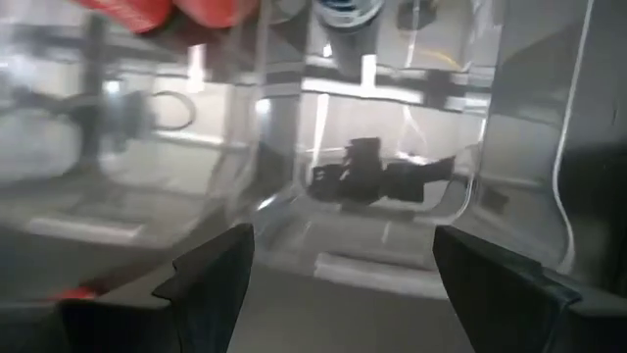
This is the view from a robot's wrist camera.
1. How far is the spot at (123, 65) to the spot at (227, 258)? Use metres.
roughly 0.282 meters
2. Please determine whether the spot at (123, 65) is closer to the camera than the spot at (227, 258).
no
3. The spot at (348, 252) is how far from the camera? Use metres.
roughly 0.273 meters
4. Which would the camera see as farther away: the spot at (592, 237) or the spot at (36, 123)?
the spot at (36, 123)
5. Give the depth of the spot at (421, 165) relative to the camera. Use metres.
roughly 0.259 meters
